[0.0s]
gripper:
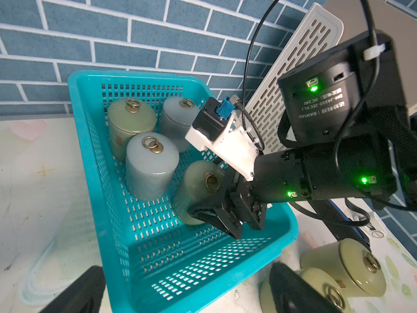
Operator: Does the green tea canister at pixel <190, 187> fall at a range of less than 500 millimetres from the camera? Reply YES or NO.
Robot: YES
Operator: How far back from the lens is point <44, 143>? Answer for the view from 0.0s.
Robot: The z-distance from the camera to point <44, 143> is 286 millimetres.
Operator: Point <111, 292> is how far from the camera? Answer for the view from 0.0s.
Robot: Looking through the camera, point <111, 292> is about 136 millimetres away.
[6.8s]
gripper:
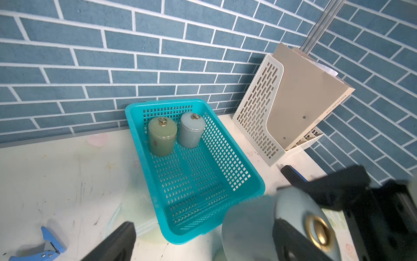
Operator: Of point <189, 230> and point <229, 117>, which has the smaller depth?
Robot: From the camera's viewpoint, the closer of point <189, 230> and point <229, 117> is point <189, 230>.
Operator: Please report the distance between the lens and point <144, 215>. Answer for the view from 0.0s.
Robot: The distance from the camera to point <144, 215> comes out to 288 millimetres.
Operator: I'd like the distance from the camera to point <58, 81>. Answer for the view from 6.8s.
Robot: The distance between the lens and point <58, 81> is 339 millimetres.
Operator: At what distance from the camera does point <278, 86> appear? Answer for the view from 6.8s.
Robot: The camera depth at point <278, 86> is 485 millimetres.
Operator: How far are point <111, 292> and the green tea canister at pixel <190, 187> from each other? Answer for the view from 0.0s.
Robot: The green tea canister at pixel <190, 187> lies at a distance from point <111, 292> of about 143 millimetres.
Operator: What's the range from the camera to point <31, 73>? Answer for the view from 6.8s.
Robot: Measured from the camera, point <31, 73> is 309 millimetres away.
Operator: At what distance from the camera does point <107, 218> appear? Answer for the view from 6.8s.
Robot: The camera depth at point <107, 218> is 325 millimetres.
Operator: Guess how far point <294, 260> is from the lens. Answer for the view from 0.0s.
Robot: The camera is separated from point <294, 260> by 363 millimetres.
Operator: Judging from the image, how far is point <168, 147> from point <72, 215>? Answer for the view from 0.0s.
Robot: The Euclidean distance from point <168, 147> to point <72, 215> measures 178 millimetres.
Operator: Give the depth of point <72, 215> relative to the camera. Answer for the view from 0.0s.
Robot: Along the camera's viewing axis, point <72, 215> is 243 millimetres out.
